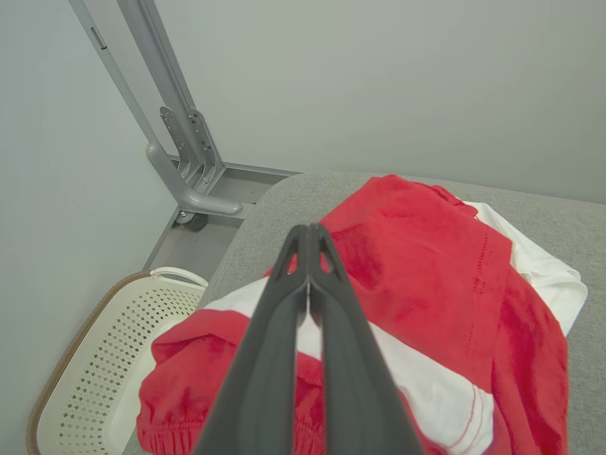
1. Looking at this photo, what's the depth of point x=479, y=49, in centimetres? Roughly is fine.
46cm
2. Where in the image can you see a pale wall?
x=399, y=83
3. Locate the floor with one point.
x=197, y=246
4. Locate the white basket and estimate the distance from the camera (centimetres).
x=103, y=354, 53cm
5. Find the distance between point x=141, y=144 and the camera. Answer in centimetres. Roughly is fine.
61cm
